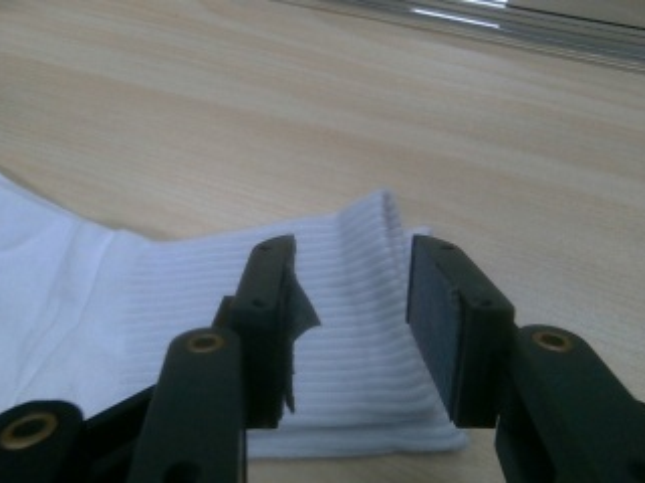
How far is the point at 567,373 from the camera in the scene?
0.204 ft

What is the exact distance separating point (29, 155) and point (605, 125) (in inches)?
9.64

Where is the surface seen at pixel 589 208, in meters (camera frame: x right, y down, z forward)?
(0.096, -0.012, 0.159)

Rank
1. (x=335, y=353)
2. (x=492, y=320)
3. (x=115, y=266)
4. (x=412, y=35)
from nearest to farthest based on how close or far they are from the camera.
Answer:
(x=492, y=320), (x=335, y=353), (x=115, y=266), (x=412, y=35)

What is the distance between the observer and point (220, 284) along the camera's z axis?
0.537 feet

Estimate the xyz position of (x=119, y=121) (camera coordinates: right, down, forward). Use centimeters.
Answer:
(-9.3, -5.5, 19.8)

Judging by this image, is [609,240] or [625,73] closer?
[609,240]

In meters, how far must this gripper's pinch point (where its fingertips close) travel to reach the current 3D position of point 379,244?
0.05

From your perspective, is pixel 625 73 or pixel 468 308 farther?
pixel 625 73

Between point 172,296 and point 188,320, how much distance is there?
1.2 centimetres

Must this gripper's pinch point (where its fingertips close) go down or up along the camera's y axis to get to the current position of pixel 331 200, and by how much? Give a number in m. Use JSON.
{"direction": "up", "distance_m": 0.023}

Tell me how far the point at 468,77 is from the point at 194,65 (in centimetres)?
12.4

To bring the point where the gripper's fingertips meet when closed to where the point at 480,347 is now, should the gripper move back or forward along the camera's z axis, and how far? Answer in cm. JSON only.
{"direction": "back", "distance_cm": 4.0}

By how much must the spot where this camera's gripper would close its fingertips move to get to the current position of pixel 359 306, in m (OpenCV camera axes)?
(0.007, 0.017, 0.043)

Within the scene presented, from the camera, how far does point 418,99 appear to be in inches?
7.20

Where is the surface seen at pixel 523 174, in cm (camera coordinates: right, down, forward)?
(7.5, -2.5, 16.6)

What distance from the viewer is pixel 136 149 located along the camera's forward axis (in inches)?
7.51

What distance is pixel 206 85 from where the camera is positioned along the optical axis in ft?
0.65

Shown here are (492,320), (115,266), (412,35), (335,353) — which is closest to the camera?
(492,320)

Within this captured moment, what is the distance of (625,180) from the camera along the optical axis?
16.1cm

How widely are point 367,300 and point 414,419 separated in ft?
0.14

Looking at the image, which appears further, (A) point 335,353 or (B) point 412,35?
(B) point 412,35

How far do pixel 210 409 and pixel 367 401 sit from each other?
103mm

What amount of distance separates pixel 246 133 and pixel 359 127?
48mm

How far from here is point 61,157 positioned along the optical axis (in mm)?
194

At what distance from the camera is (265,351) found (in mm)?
70

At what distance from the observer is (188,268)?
16.8cm
